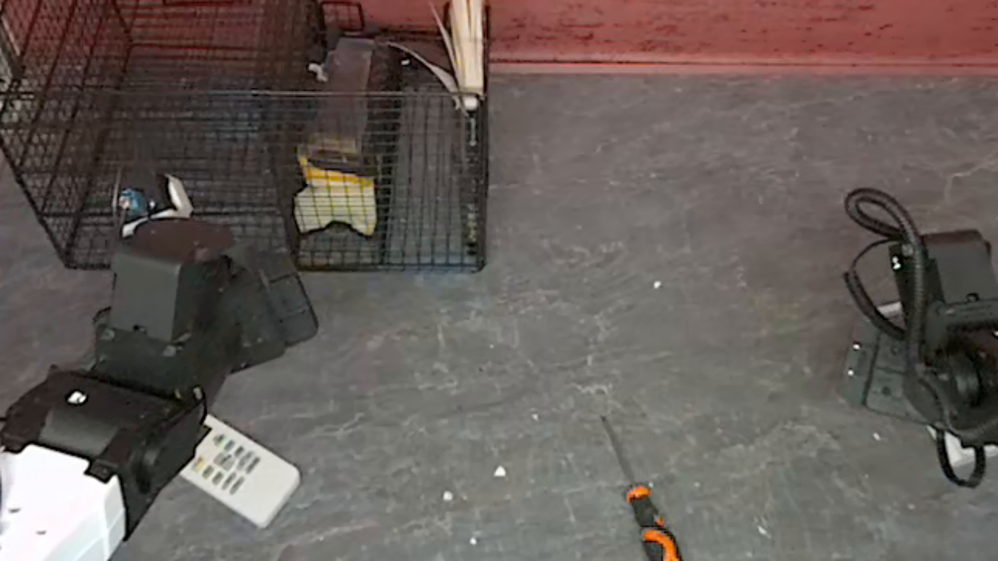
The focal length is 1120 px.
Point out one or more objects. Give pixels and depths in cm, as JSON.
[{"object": "orange black screwdriver", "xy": [663, 552], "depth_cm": 86.9}, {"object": "wooden sticks in rack", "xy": [465, 22], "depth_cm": 98.9}]
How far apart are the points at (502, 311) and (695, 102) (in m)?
0.346
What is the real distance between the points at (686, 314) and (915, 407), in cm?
27.7
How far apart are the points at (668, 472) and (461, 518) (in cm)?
17.9
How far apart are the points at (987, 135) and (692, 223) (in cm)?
35.3
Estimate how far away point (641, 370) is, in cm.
100.9
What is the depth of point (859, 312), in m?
0.785
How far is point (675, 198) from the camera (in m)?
1.132
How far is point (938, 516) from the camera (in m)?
0.923
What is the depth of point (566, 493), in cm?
92.7
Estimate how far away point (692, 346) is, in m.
1.026
